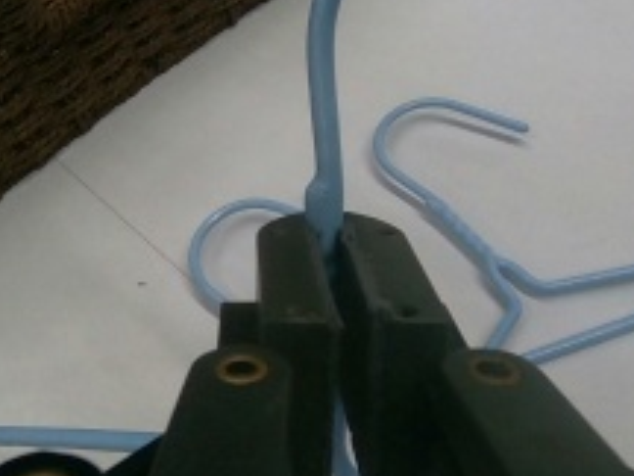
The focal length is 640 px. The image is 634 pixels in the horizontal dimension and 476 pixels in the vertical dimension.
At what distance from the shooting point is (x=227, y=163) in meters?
0.282

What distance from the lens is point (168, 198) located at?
0.273 meters

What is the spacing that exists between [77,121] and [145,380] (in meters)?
0.134

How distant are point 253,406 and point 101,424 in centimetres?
17.5

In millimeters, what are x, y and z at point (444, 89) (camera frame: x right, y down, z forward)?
(57, -67, 294)

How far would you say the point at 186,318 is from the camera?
239 millimetres

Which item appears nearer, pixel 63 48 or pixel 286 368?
pixel 286 368

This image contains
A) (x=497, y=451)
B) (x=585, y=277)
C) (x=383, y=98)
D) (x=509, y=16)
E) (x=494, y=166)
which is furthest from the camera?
(x=509, y=16)

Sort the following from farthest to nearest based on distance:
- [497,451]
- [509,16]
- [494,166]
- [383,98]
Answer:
[509,16], [383,98], [494,166], [497,451]

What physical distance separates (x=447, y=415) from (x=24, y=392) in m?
0.202

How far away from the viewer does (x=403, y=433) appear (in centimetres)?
7.7

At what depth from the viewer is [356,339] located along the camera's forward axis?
3.30 inches

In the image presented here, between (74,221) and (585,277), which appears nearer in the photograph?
(585,277)

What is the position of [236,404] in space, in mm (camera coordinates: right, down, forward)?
(-8, 17, 65)

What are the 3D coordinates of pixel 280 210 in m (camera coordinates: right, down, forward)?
(-0.016, -0.011, 0.261)

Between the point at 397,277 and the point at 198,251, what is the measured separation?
0.547 feet

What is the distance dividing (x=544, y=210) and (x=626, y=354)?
0.202 ft

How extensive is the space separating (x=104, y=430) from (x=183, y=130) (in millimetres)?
142

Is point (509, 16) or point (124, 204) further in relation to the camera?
point (509, 16)

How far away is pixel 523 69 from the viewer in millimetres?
297

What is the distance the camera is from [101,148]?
11.57 inches

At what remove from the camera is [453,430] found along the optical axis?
0.068 metres

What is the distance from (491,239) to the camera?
9.71 inches
